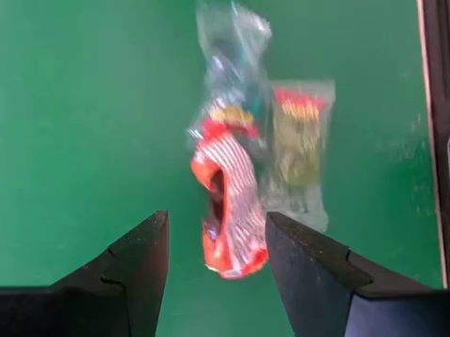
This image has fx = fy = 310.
> How far are the gripper fingertips from the red-and-white striped candy at column 228, row 208? Measure in mm. A rough figure will do. Number only.
20
